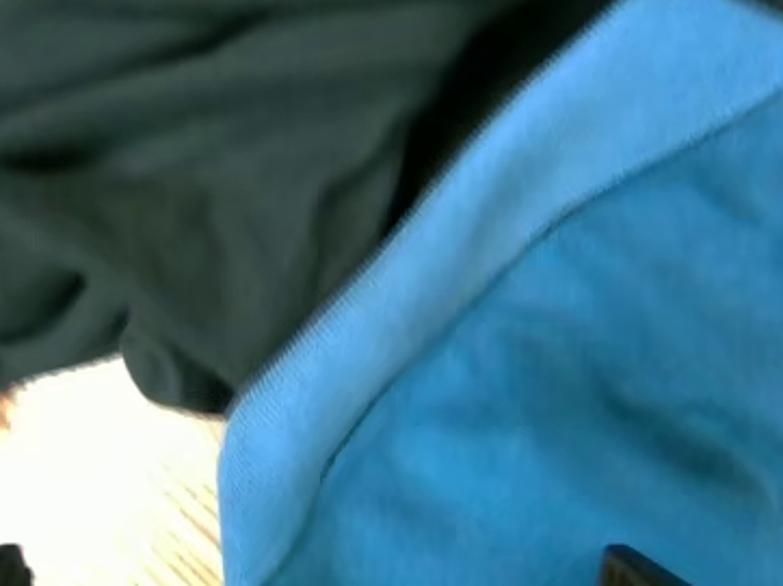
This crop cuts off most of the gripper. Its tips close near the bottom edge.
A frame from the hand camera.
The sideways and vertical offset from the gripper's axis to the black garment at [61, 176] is 57 millimetres to the left and 35 millimetres up.
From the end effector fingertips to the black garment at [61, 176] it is 108 millimetres.
